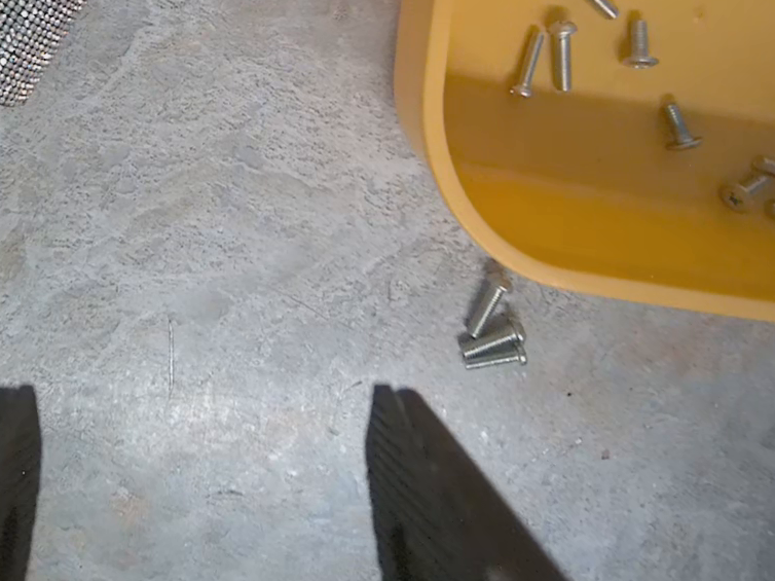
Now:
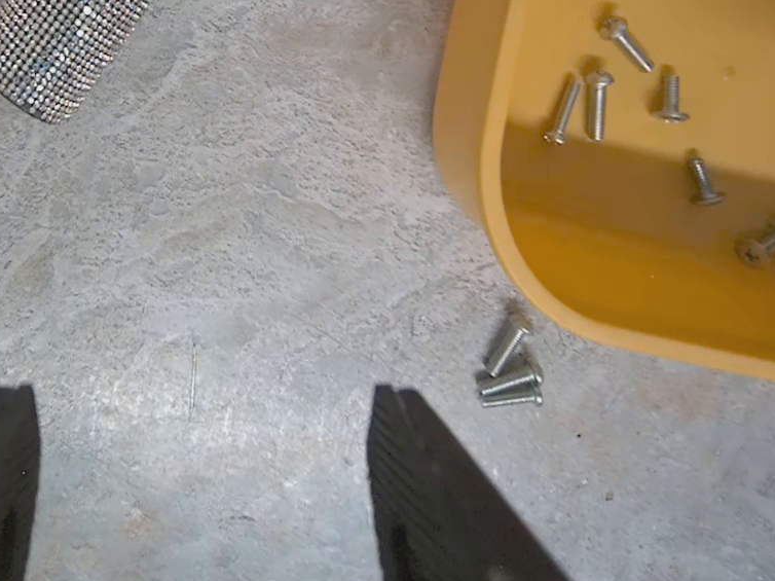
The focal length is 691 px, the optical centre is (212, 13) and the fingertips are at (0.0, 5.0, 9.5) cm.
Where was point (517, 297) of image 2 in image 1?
[489, 255]
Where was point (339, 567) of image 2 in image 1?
[331, 538]
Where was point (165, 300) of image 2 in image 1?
[139, 278]
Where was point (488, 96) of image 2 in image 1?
[427, 45]
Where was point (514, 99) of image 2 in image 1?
[458, 50]
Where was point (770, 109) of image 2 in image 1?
[745, 49]
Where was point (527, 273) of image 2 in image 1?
[486, 228]
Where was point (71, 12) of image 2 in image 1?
out of view
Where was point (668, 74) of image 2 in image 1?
[635, 19]
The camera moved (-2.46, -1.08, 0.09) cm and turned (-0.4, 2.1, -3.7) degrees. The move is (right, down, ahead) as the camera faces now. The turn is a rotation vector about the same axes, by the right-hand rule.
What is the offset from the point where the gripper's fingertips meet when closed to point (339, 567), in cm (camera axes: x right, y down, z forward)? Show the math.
Same point in image 1: (331, 538)
Lens distortion: small
With the camera's turn undone = (331, 538) rotated by (0.4, -2.1, 3.7) degrees = (271, 534)
Shift in x = 271 - 339 = -68 px
Pixels from centre = 271 - 212 = 59 px
Depth = (focal length · move right - pixels from centre · move ahead) / shift = (691 · (-2.46) - 59 · 0.09) / (-68) = (-1699.86 - 5.31) / (-68) = -1705.17 / (-68) = 25.1 cm
Right of the camera ≈ 4.7 cm
Down from the camera ≈ 18.8 cm
From the fingertips = (right, down, depth) - fingertips = (4.7, 18.8, 25.1) - (0.0, 5.0, 9.5) = (4.7, 13.8, 15.6) cm
Would the fingertips close on that exact spot? no
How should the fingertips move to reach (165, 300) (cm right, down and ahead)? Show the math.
Same point in image 1: (139, 278)
Lens distortion: small
With the camera's turn undone = (139, 278) rotated by (0.4, -2.1, 3.7) degrees = (97, 268)
Shift in x = 97 - 165 = -68 px
Pixels from centre = 97 - 212 = -115 px
Depth = (focal length · move right - pixels from centre · move ahead) / shift = (691 · (-2.46) - (-115) · 0.09) / (-68) = (-1699.86 - (-10.35)) / (-68) = -1689.51 / (-68) = 24.8 cm
Right of the camera ≈ -1.7 cm
Down from the camera ≈ 9.7 cm
From the fingertips = (right, down, depth) - fingertips = (-1.7, 9.7, 24.8) - (0.0, 5.0, 9.5) = (-1.7, 4.7, 15.3) cm
Would the fingertips close on that exact spot? no
